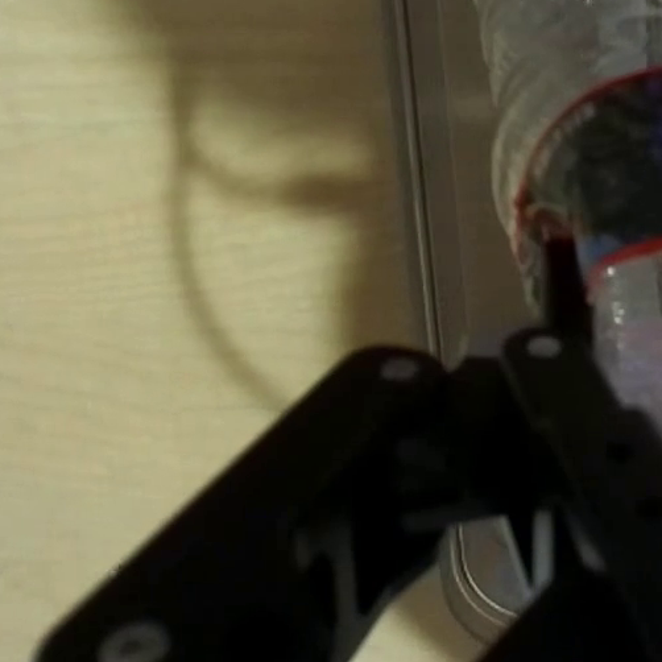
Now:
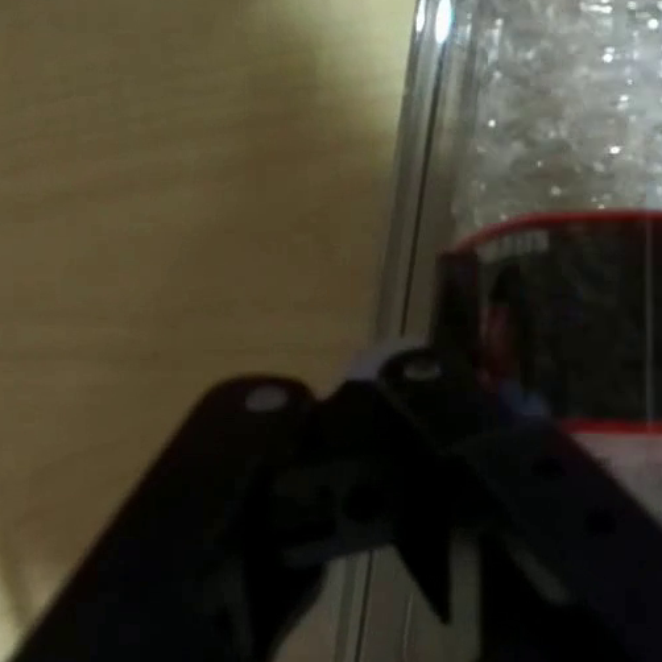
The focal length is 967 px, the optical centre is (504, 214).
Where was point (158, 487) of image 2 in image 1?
on the gripper
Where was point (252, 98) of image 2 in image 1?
out of view
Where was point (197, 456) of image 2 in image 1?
on the gripper
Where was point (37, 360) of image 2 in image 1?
[240, 60]
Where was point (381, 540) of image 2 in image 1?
on the gripper
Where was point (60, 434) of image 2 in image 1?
[263, 117]
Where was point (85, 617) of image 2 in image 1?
on the gripper
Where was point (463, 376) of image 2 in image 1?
on the gripper
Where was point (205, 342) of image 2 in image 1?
[370, 44]
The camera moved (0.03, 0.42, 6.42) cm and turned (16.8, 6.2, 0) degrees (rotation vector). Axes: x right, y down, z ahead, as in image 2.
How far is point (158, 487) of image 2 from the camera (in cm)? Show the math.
In image 1: it moves with the camera, so can't triangulate
Estimated depth ≈ 9.9 cm
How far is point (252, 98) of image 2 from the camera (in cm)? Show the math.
In image 1: out of view, so can't triangulate
Estimated depth ≈ 27.9 cm
